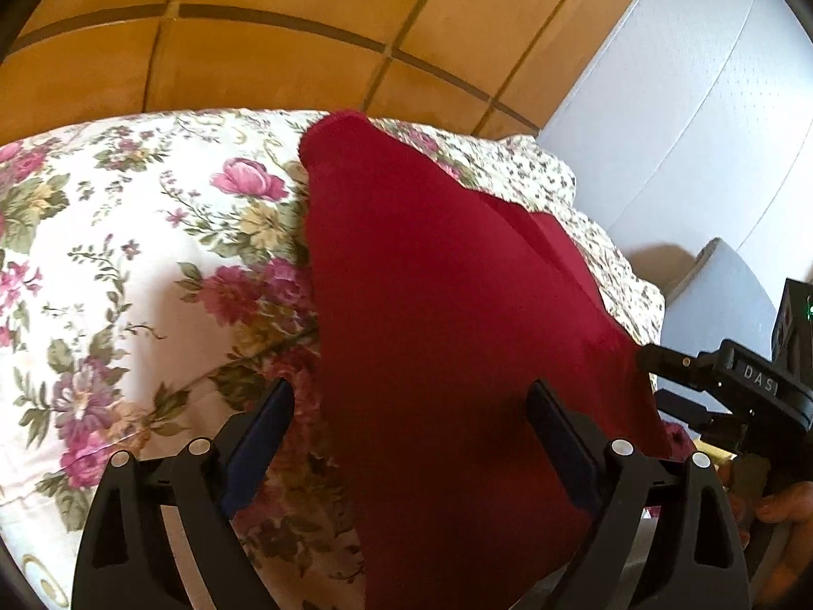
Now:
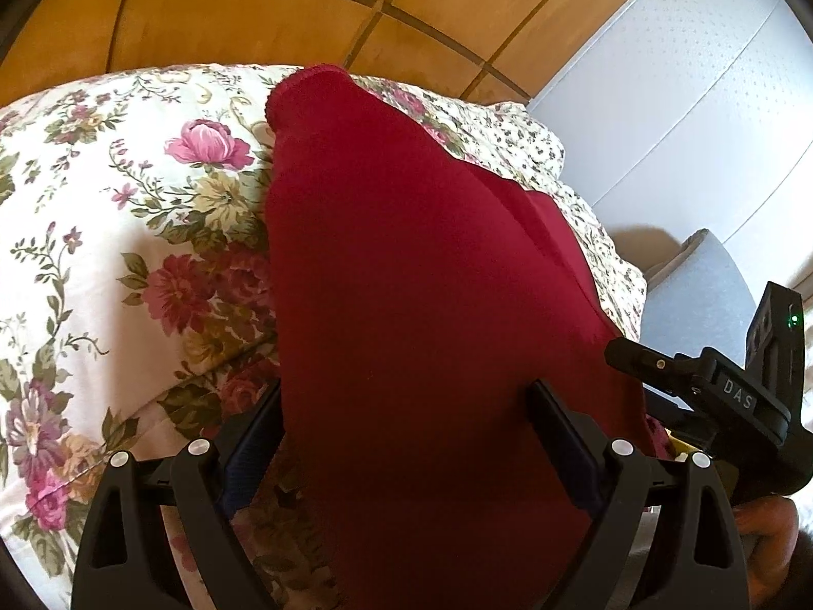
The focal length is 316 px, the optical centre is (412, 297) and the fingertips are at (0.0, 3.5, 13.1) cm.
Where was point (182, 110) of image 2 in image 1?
[222, 149]
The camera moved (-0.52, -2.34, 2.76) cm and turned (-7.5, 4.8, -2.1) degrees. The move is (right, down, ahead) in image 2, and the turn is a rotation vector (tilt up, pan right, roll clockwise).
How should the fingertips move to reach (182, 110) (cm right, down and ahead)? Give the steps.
Match in image 1: (222, 149)
Lens distortion: too large to triangulate
Estimated depth ≈ 17.1 cm
Right of the camera ≈ -18.7 cm
Down from the camera ≈ -15.2 cm
Offset = (right, down, depth) - fingertips = (-18.7, -15.2, 17.1) - (0.0, 3.5, 13.1) = (-18.7, -18.7, 4.0) cm
Would closing now pinch that exact spot? no
